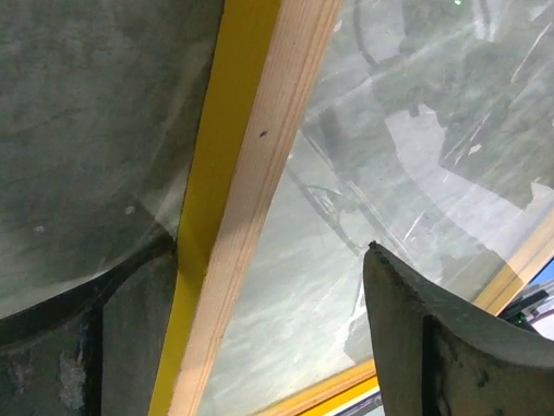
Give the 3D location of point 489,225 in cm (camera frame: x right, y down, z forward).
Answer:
(14.2, 1.2, 31.2)

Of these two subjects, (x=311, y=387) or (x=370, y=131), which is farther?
(x=311, y=387)

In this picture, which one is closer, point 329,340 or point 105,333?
point 105,333

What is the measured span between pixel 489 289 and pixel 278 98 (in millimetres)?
394

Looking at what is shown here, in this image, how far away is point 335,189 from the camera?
0.594 feet

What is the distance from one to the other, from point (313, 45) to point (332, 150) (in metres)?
0.060

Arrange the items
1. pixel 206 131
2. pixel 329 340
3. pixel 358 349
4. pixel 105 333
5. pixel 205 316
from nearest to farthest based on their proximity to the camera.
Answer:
pixel 105 333
pixel 206 131
pixel 205 316
pixel 329 340
pixel 358 349

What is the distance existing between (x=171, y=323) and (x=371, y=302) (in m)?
0.073

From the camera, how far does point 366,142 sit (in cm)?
17.0

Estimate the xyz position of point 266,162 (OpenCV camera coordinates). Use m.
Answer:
(-0.003, -0.012, 0.123)

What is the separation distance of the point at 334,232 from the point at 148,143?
0.105 meters

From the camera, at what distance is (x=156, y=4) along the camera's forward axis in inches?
3.76

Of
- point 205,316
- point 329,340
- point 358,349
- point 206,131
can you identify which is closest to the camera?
point 206,131

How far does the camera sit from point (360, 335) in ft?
1.071

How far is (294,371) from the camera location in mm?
305

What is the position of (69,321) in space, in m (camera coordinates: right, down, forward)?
(-0.036, 0.020, 0.084)

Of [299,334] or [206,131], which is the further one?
[299,334]

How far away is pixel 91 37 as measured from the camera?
0.307ft

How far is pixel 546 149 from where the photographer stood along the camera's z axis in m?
0.272

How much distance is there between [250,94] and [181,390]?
0.129 m

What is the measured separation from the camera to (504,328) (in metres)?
0.082

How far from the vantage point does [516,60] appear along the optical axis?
185 mm

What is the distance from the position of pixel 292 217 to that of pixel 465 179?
0.363ft
